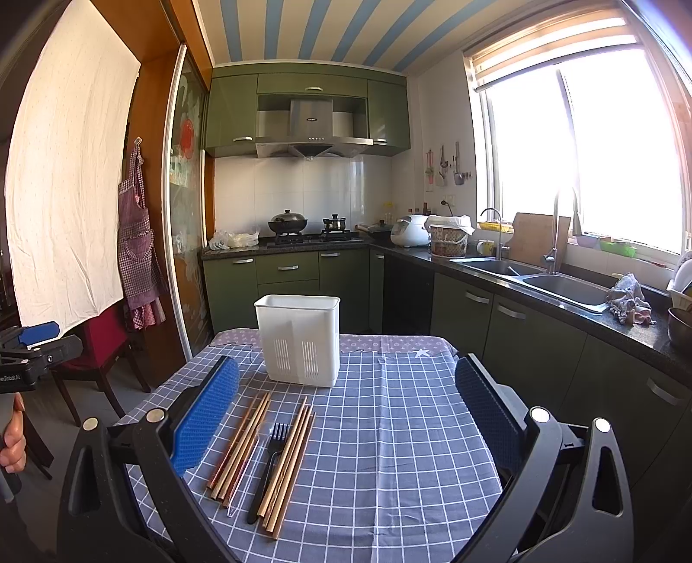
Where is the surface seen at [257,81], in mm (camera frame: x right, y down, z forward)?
(-713, -1684, 1633)

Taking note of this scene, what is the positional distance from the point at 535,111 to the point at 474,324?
1372 millimetres

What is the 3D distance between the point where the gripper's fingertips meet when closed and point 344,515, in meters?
0.236

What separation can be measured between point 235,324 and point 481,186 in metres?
2.069

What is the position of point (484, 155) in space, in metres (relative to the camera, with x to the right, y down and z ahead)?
(0.977, -0.904, 1.500)

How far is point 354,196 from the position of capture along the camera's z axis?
2.480 m

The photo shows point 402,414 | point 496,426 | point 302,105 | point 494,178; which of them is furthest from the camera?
point 302,105

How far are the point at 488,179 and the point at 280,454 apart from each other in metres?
1.909

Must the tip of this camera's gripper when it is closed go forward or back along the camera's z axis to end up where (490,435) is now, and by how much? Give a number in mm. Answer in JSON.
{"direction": "back", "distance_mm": 57}

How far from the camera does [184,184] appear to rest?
4.659 ft

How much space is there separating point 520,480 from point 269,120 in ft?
8.774

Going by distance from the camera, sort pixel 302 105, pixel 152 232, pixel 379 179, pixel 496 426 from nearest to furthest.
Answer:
pixel 496 426
pixel 152 232
pixel 302 105
pixel 379 179

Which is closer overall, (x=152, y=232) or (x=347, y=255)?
(x=152, y=232)

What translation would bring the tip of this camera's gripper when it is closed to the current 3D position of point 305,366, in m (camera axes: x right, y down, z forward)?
(-0.070, 0.107, 0.331)

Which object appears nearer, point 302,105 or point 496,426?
point 496,426

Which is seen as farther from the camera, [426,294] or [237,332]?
[426,294]

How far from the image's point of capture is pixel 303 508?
0.225 meters

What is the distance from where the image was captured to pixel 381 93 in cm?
191.9

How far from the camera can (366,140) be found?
190.3cm

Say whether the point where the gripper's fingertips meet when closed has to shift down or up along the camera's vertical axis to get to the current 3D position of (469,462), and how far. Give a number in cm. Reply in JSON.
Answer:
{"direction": "down", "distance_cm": 20.1}

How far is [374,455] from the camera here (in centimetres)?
30.8

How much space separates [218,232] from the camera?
6.542ft

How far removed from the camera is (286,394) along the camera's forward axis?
0.446m

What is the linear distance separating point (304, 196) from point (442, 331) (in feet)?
5.803

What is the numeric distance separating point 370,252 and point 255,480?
6.171 feet

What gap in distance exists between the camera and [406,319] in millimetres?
1581

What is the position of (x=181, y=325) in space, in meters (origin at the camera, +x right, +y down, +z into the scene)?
(-0.903, 0.218, 1.278)
